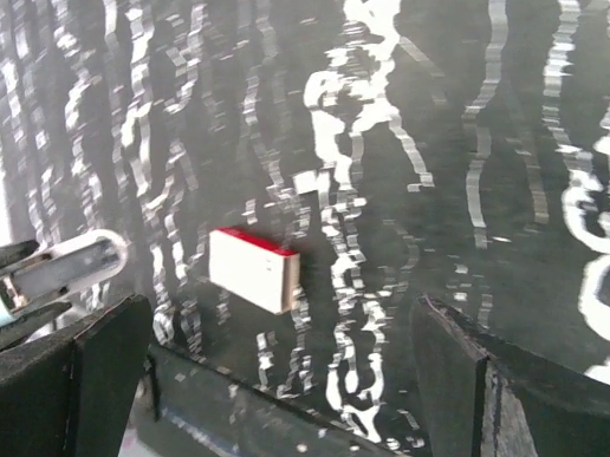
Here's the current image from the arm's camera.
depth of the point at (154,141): 0.41 m
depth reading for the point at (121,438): 0.12 m
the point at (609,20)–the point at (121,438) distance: 0.21 m
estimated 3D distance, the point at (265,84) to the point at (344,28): 0.07 m
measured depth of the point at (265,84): 0.31 m
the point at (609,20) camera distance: 0.19 m
